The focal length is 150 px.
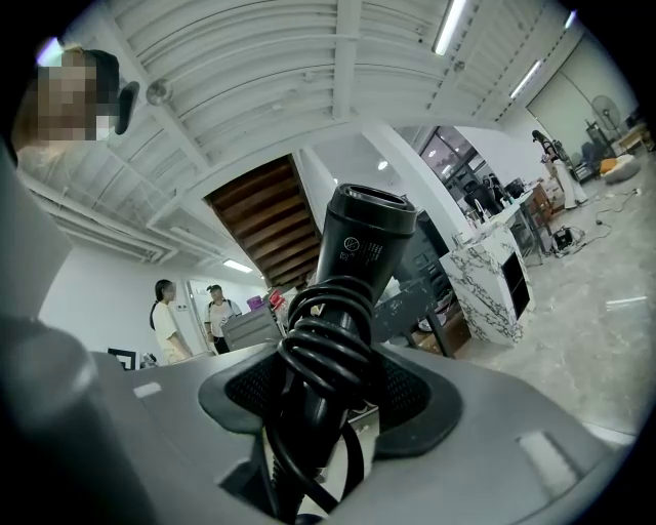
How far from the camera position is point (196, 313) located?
6.889 ft

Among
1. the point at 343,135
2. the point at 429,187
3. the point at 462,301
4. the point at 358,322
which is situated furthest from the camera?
the point at 343,135

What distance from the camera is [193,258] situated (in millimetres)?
2400

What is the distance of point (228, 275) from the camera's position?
3.50m

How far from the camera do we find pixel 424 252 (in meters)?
1.45

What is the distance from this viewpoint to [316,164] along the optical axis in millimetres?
1574

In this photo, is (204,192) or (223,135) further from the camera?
(204,192)

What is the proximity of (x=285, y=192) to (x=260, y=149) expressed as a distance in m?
0.74

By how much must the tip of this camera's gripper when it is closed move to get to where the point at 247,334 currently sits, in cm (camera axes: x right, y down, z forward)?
(-65.0, 51.8, 101.2)

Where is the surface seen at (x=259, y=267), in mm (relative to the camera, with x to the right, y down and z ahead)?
(-1220, 39, 2633)

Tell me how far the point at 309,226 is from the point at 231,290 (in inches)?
98.13

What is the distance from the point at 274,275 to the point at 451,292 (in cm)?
275.9

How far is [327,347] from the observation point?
0.08 meters

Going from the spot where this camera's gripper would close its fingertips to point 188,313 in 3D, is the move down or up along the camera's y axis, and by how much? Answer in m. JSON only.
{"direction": "down", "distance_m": 0.724}

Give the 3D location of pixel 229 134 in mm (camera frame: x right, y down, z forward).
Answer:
(-1052, -1385, 1186)

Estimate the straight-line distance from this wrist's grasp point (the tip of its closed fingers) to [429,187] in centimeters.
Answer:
179.7

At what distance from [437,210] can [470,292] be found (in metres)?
0.89

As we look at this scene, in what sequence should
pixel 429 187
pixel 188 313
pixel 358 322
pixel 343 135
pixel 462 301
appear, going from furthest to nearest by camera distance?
pixel 188 313, pixel 343 135, pixel 429 187, pixel 462 301, pixel 358 322

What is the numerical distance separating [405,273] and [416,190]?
37.23 inches

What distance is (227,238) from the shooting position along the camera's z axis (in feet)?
7.94

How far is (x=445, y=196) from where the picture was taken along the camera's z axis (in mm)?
1288

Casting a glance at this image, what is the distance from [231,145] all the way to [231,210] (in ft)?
2.86

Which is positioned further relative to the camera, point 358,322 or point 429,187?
point 429,187

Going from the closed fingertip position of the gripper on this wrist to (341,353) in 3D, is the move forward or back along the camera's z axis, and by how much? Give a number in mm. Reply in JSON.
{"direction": "back", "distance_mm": 28}

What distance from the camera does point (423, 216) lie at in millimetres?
1590

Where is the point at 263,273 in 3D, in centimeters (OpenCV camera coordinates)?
(-118.5, 15.5, 273.5)
